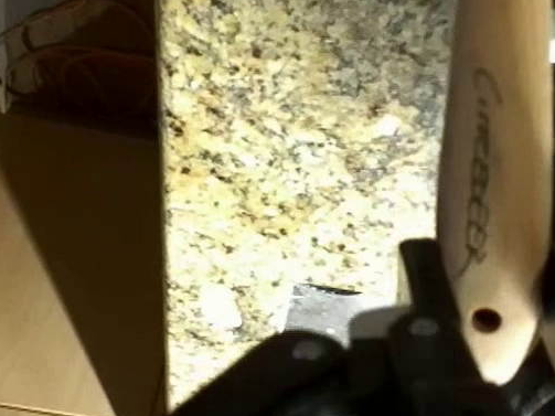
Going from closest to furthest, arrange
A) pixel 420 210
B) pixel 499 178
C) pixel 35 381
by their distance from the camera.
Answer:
1. pixel 499 178
2. pixel 420 210
3. pixel 35 381

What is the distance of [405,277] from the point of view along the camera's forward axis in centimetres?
15.5

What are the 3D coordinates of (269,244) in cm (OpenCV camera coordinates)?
(-0.5, 2.6, 57.8)

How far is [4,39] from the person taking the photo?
167.4 centimetres

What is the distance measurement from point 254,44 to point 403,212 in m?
0.161

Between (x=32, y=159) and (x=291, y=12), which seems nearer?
(x=291, y=12)

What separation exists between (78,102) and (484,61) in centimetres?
169.1

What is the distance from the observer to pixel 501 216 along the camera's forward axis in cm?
15.9

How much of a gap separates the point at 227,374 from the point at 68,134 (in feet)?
5.435

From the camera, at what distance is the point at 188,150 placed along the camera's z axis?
51.1 cm

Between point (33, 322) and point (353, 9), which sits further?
point (33, 322)

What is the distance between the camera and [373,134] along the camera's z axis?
47.4 centimetres

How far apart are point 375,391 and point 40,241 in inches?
58.33

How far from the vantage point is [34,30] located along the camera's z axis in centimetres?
164.3

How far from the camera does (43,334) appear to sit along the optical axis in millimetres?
1406

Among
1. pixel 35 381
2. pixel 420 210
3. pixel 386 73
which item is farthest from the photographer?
pixel 35 381

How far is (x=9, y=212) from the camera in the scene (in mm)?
1566

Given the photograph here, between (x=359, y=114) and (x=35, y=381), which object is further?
(x=35, y=381)

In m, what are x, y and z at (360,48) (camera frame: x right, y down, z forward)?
(0.044, -0.084, 0.424)

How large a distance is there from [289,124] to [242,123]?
2.8 centimetres

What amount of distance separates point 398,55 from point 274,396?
1.111 feet

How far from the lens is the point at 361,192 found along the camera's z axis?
0.518m

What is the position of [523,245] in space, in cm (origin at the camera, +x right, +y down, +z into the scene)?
(5.0, 0.8, 15.9)
